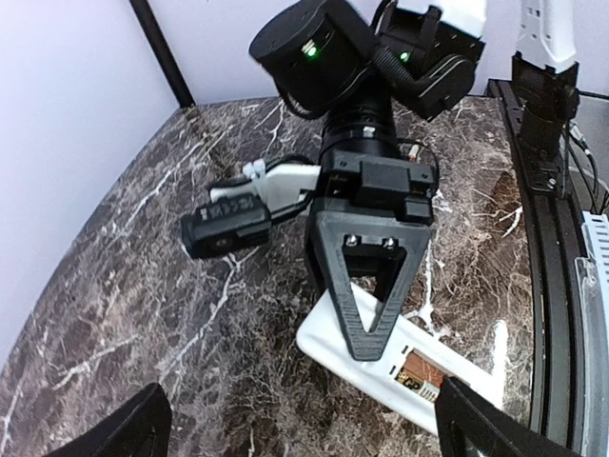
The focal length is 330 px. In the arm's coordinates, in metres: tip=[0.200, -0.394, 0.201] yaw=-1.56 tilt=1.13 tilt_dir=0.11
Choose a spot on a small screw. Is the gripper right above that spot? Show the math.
Small screw: pixel (352, 242)
Where the gripper would land: (350, 438)
Offset right in the picture ≈ 0.021 m
Offset up in the picture ≈ 0.087 m
Picture right, in the arm's axes = (cos(yaw), sin(yaw)) = (cos(-1.56), sin(-1.56)) = (0.011, -1.000)
Picture up, in the arm's axes = (-sin(yaw), cos(yaw)) = (1.000, 0.011)
Move = offset right × picture right + offset up × picture up = 0.021 × (0.011, -1.000) + 0.087 × (1.000, 0.011) = (0.087, -0.020) m
Target = tip + move = (0.200, -0.394) + (0.087, -0.020) = (0.287, -0.414) m
Length of the move = √(0.087² + (-0.020)²) = 0.089 m
Lined up (within 0.02 m)? 0.089 ≥ 0.02, so no
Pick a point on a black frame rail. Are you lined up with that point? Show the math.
Black frame rail: pixel (553, 218)
Where the gripper would land: (350, 438)
Offset right in the picture ≈ 0.274 m
Offset up in the picture ≈ 0.191 m
Picture right, in the arm's axes = (cos(yaw), sin(yaw)) = (cos(-1.56), sin(-1.56)) = (0.011, -1.000)
Picture up, in the arm's axes = (-sin(yaw), cos(yaw)) = (1.000, 0.011)
Move = offset right × picture right + offset up × picture up = 0.274 × (0.011, -1.000) + 0.191 × (1.000, 0.011) = (0.194, -0.272) m
Target = tip + move = (0.200, -0.394) + (0.194, -0.272) = (0.394, -0.666) m
Length of the move = √(0.194² + (-0.272)²) = 0.334 m
Lined up (within 0.02 m)? 0.334 ≥ 0.02, so no
